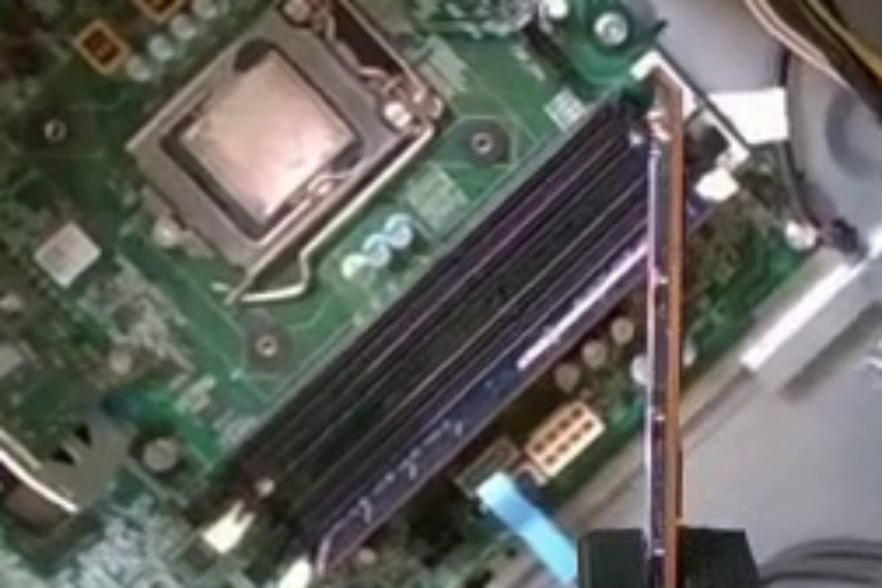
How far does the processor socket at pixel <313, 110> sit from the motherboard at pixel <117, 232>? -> 5.8 cm
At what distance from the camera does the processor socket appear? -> 34.3 cm
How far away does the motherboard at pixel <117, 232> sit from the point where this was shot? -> 34.5 cm
